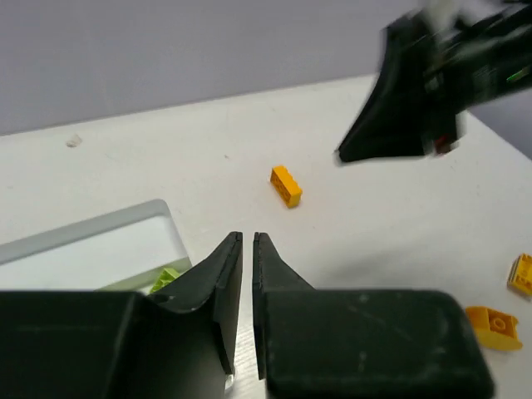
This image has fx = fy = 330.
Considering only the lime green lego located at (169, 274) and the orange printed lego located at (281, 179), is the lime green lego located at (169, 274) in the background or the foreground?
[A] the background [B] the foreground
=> [B] the foreground
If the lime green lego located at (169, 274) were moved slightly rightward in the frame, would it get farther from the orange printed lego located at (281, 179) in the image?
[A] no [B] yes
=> [A] no
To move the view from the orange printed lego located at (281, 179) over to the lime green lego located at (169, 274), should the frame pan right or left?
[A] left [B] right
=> [A] left
